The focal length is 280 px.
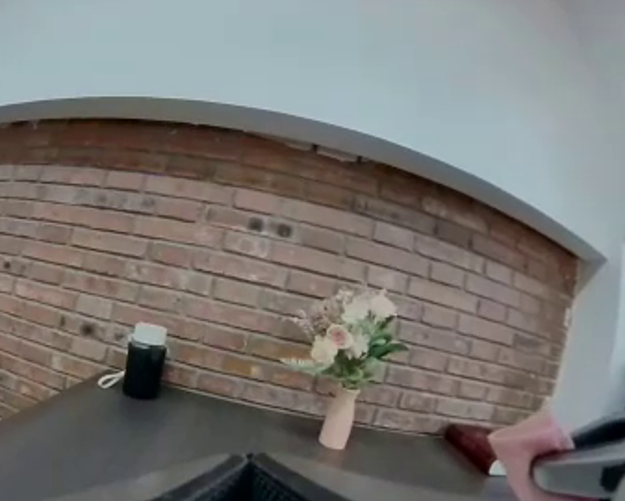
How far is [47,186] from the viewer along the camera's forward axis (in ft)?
1.95

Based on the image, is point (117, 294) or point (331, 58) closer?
point (117, 294)

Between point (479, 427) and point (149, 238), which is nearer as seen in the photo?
point (149, 238)

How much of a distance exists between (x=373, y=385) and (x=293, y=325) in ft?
0.86

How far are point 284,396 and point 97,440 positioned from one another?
447 millimetres

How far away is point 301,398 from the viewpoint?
2.080 feet

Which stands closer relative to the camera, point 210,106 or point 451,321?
point 210,106

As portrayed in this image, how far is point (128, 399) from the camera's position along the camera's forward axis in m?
0.42

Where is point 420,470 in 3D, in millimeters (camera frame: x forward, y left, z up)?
(460, -244, -424)

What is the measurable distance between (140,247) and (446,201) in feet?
2.75

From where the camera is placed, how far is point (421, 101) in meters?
0.69

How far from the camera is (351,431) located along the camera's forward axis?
0.59m

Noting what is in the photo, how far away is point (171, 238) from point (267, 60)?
1.610 feet

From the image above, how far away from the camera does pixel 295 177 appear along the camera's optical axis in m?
0.73

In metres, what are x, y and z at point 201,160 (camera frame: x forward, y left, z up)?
(0.693, 0.277, 0.244)

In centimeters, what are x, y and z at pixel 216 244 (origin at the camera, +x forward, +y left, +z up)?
(66.1, 23.2, 2.1)

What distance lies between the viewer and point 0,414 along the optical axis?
416 millimetres

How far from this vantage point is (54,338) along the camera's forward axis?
52.0cm

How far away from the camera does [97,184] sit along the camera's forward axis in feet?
2.06

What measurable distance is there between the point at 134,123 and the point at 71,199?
28.0cm

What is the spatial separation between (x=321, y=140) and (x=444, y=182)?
0.34 metres
